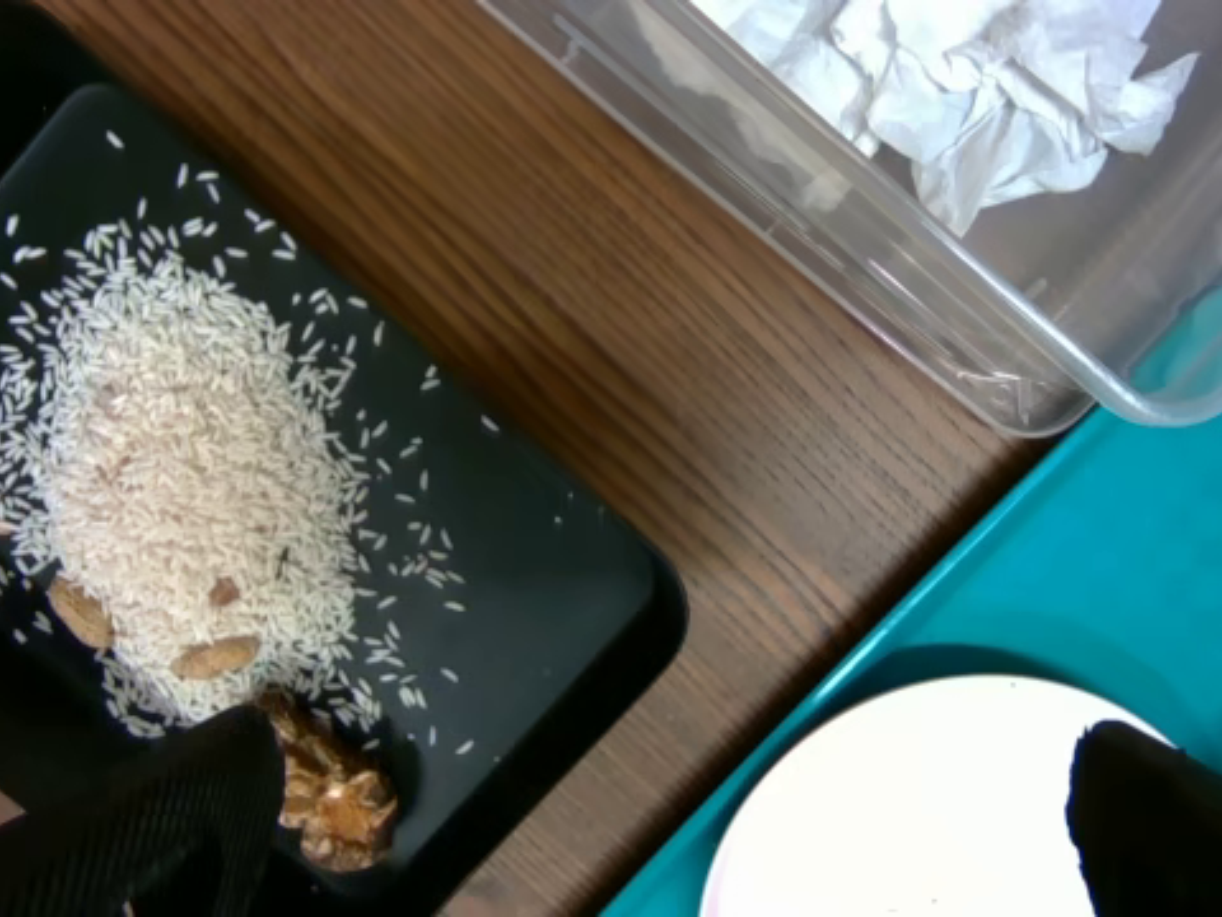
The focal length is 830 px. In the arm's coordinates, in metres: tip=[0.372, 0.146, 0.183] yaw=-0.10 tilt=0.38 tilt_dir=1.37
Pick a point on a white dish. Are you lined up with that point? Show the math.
White dish: at (899, 824)
Spot straight below the gripper: (655, 516)
Gap right in the picture ≈ 0.088 m
Gap up in the picture ≈ -0.110 m
Picture right, in the arm's axes = (cos(yaw), sin(yaw)) = (cos(-0.10), sin(-0.10)) = (0.995, -0.100)
Picture up, in the arm's axes = (-sin(yaw), cos(yaw)) = (0.100, 0.995)
Move = gap right × picture right + gap up × picture up = 0.088 × (0.995, -0.100) + (-0.110) × (0.100, 0.995) = (0.077, -0.118) m
Target = tip + move = (0.372, 0.146) + (0.077, -0.118) = (0.449, 0.028) m
Length of the move = √(0.077² + (-0.118)²) = 0.141 m
Lined up (within 0.02 m)? 0.141 ≥ 0.02, so no
